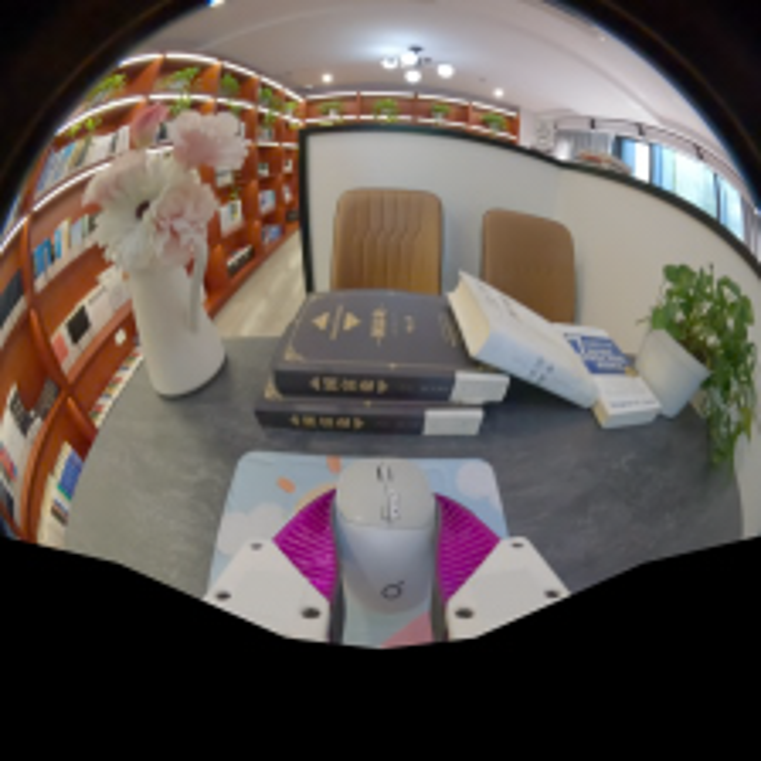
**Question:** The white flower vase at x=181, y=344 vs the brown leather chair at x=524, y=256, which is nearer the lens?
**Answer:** The white flower vase

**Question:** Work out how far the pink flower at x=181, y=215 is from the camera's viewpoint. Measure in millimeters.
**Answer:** 189 mm

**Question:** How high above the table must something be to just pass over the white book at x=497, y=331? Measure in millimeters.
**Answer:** 108 mm

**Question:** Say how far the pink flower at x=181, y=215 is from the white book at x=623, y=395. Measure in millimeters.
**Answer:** 559 mm

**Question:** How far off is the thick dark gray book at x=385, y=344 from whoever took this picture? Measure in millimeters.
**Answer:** 309 mm

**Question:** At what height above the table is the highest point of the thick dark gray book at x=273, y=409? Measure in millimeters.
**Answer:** 32 mm

